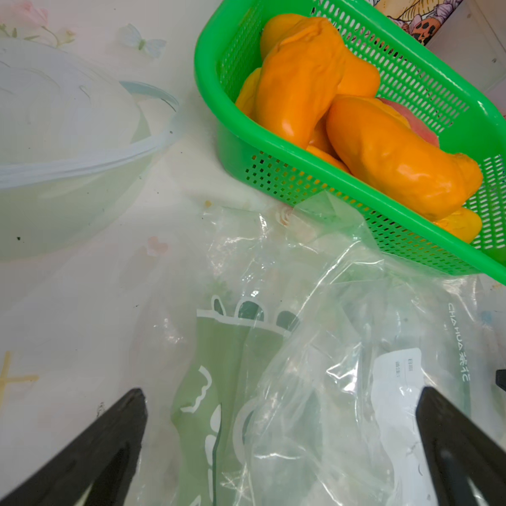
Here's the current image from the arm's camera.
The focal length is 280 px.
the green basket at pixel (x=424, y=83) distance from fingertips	418 mm
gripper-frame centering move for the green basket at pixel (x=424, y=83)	right 185 mm, up 97 mm
